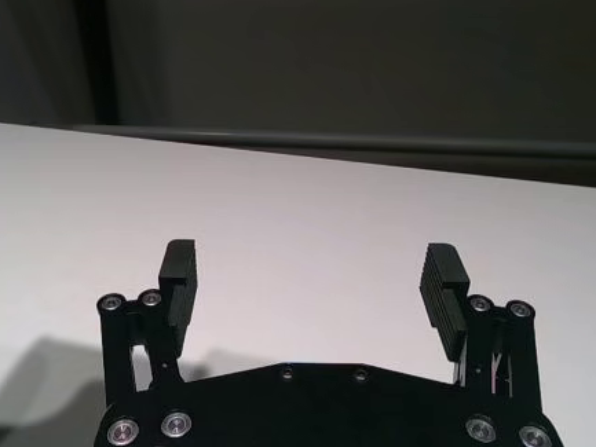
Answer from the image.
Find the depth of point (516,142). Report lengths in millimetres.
Point (516,142) sits 762 millimetres from the camera.
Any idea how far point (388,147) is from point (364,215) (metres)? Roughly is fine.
As the crow flies, point (388,147) to point (364,215) is 0.40 metres.
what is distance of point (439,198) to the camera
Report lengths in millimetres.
From the lens, point (439,198) is about 411 millimetres away.
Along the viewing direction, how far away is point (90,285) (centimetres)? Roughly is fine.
Point (90,285) has a depth from the camera of 32 centimetres.
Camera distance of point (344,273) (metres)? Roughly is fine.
The z-distance from the camera to point (344,273) is 0.34 metres.
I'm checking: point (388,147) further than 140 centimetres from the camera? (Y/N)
N
